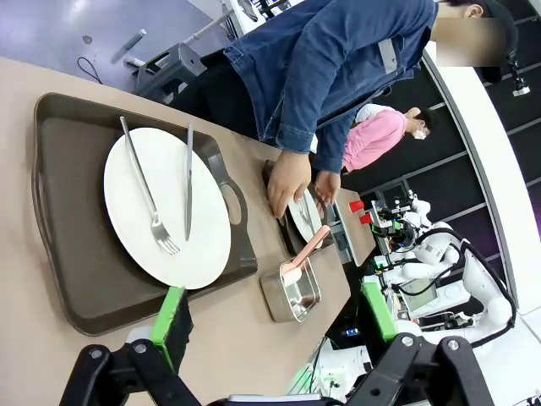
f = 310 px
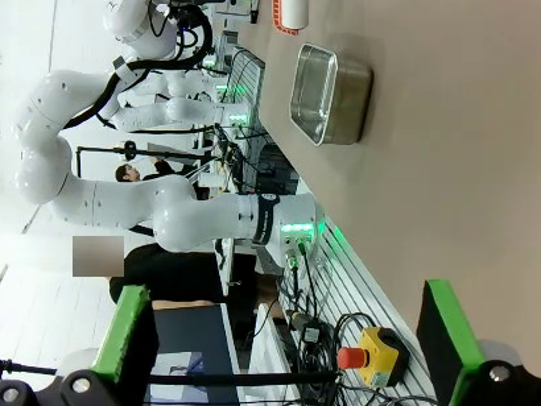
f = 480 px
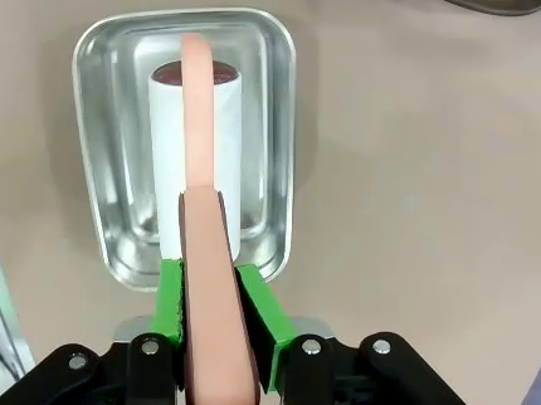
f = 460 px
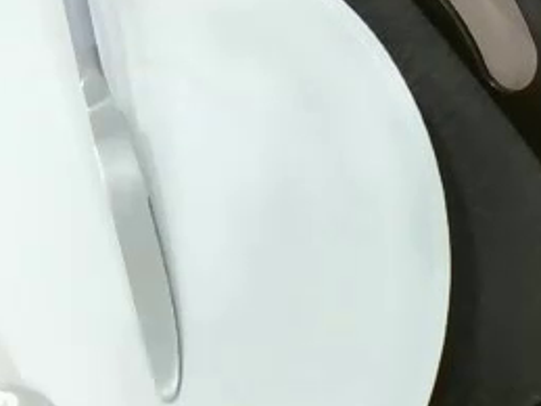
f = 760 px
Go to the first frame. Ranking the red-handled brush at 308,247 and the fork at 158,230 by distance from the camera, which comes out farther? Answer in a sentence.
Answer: Seen from the camera, of the red-handled brush at 308,247 and the fork at 158,230 the further one is the red-handled brush.
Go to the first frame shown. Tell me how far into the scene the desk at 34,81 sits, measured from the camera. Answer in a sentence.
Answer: Looking through the camera, the desk at 34,81 is about 11.5 inches away.
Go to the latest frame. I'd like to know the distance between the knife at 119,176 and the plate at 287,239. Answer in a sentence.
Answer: The distance from the knife at 119,176 to the plate at 287,239 is 2.5 inches.
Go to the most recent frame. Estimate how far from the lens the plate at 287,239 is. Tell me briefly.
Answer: The scene depth at the plate at 287,239 is 9.3 inches.
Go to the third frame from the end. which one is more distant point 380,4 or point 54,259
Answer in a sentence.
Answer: Ranking point 380,4 and point 54,259 by depth, the farther comes out as point 54,259.
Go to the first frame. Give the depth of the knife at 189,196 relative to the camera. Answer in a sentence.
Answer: Looking through the camera, the knife at 189,196 is about 19.1 inches away.
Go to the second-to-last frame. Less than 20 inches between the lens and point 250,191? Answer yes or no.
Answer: Yes.
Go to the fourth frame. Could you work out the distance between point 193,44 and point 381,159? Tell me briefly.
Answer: The 3D distance between point 193,44 and point 381,159 comes to 3.1 inches.
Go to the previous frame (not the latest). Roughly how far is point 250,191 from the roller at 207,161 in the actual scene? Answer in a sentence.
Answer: Going straight from point 250,191 to the roller at 207,161 covers 6.1 inches.
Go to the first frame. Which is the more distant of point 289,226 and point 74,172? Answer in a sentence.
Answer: Comparing point 289,226 with point 74,172, the object at greater depth is point 289,226.
